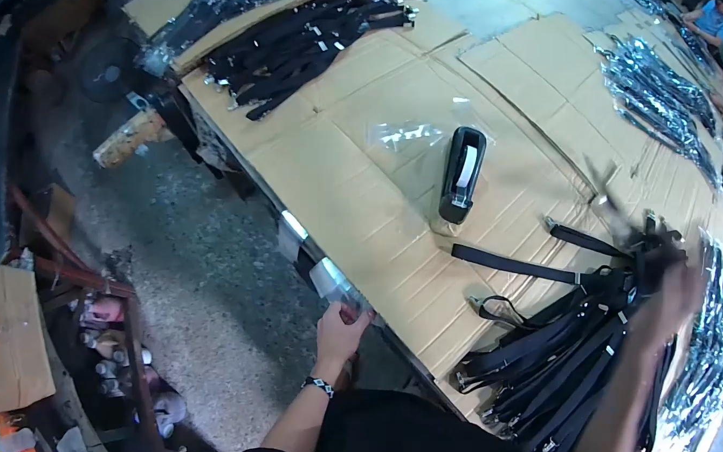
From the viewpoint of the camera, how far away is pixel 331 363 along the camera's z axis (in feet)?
1.598

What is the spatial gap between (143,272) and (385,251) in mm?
1373

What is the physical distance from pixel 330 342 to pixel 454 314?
0.233 meters

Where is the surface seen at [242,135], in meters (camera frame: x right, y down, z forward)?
(-0.277, -0.217, 0.722)

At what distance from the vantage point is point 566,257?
64.3 centimetres

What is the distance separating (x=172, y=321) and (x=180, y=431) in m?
0.518

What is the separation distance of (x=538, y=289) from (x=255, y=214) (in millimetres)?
1276

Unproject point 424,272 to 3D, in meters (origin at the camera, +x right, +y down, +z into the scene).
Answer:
(0.118, 0.086, 0.613)

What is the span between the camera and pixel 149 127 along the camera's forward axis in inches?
33.66

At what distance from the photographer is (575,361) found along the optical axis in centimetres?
51.6

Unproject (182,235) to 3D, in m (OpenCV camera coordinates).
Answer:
(-0.867, 0.031, 1.447)

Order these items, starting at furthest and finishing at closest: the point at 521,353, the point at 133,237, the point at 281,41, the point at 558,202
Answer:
1. the point at 133,237
2. the point at 281,41
3. the point at 558,202
4. the point at 521,353

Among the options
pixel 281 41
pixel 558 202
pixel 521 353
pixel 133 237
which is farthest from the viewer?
pixel 133 237

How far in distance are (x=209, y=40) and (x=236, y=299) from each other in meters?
1.049

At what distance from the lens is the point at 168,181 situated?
1.519m

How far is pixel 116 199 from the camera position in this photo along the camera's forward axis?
58.73 inches

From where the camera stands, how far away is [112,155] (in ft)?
2.656

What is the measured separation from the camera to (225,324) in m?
1.323

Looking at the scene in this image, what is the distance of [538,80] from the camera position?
832mm

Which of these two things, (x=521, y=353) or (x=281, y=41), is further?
(x=281, y=41)

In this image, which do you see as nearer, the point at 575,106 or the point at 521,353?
the point at 521,353

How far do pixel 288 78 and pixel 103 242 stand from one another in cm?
145.0

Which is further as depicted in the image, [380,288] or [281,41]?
[281,41]
